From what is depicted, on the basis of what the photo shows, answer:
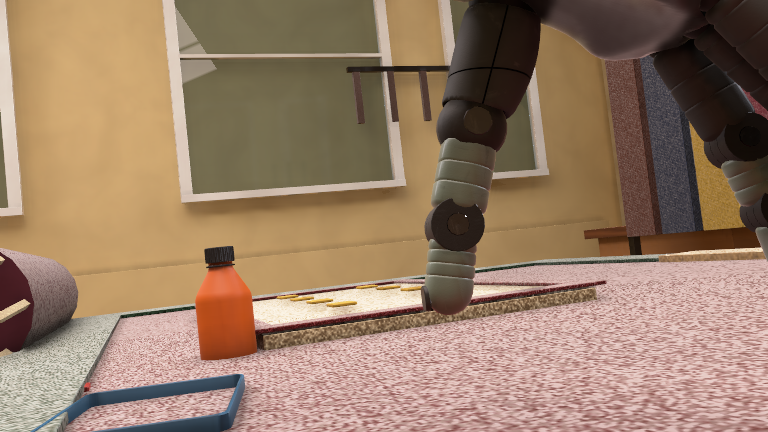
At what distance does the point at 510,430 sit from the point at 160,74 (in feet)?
11.950

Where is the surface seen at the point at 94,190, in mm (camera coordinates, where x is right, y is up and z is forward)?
(-1488, 131, 3504)

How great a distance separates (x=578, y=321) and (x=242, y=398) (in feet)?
1.327

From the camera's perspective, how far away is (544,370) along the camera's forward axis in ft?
1.682

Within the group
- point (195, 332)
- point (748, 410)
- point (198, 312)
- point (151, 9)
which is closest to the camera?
point (748, 410)

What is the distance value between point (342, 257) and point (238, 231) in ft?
1.949

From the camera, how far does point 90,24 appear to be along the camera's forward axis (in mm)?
3567

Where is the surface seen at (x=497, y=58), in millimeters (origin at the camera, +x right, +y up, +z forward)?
(45, 62, 269)

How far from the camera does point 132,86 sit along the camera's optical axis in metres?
3.610

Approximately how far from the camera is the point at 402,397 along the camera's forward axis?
47.3cm

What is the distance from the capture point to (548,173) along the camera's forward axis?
14.101ft

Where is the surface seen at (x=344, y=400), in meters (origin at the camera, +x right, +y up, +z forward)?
(-0.028, -0.131, 0.484)

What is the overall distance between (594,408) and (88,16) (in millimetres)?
3769

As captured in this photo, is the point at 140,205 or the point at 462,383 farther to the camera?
the point at 140,205

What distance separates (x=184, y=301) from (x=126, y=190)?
0.653 metres

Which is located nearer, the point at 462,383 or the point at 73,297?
the point at 462,383

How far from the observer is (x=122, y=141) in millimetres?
3570

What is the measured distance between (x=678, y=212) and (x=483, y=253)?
5.082 ft

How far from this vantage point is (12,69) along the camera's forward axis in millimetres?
3425

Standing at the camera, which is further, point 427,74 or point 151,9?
point 427,74

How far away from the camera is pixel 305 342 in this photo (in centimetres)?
83.1

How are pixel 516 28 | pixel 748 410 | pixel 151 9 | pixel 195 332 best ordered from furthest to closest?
pixel 151 9, pixel 195 332, pixel 748 410, pixel 516 28

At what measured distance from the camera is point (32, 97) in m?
3.444
